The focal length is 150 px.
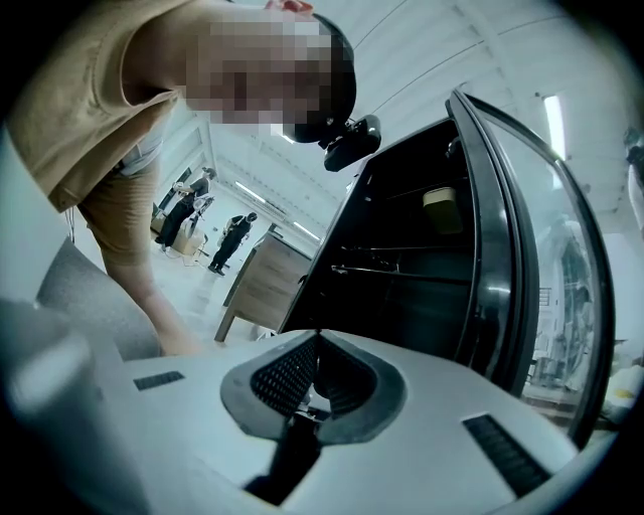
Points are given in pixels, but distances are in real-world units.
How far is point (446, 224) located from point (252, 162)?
205.99 inches

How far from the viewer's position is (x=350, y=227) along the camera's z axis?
1.377 feet

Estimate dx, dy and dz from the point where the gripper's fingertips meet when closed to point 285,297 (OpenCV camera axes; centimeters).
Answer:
(-22.5, 21.9, 87.0)

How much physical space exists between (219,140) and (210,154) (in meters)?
0.702

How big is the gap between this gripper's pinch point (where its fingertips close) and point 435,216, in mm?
485

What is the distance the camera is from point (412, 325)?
1.208ft

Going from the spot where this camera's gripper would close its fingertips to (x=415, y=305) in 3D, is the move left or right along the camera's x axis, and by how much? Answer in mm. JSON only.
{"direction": "right", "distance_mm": 282}

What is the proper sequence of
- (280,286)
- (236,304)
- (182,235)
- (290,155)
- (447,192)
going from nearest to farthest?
(447,192) < (236,304) < (280,286) < (182,235) < (290,155)

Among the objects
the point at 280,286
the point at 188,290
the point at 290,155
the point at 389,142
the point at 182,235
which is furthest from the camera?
the point at 290,155

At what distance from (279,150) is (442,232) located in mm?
3977

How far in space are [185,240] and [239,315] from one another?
10.189ft

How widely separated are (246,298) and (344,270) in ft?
2.325

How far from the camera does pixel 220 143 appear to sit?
3.477 metres

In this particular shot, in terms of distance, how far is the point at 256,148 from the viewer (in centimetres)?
308.4

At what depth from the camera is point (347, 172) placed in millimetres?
3002

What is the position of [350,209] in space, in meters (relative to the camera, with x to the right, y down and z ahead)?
(0.087, -0.135, 0.423)

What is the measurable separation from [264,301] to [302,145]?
3.241m

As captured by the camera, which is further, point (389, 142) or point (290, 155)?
point (290, 155)

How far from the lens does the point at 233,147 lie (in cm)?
354.3

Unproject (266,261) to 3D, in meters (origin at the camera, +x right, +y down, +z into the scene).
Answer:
(-0.336, 0.029, 0.914)

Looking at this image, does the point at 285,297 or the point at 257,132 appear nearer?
the point at 285,297

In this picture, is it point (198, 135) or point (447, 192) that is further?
point (198, 135)

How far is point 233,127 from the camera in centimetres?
275.2

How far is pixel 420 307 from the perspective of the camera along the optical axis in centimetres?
37.3

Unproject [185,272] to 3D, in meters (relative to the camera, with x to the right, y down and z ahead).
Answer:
(-1.993, 0.233, 1.818)

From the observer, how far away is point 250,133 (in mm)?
2885

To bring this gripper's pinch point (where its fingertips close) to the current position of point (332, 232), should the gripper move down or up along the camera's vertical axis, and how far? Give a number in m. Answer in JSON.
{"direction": "up", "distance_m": 0.114}
